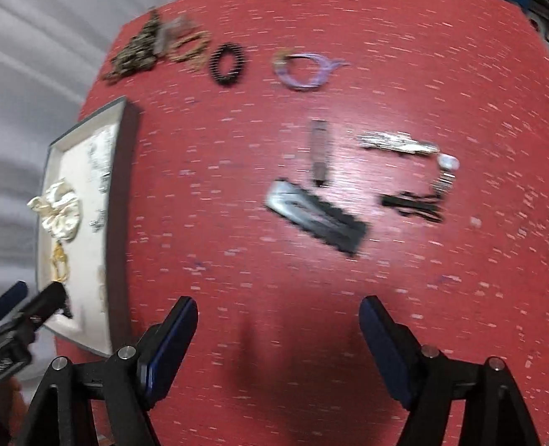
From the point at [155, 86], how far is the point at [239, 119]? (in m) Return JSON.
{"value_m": 0.149}
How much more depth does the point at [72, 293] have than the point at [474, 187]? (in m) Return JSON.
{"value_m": 0.100}
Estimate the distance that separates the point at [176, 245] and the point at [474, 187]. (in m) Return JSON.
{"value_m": 0.266}
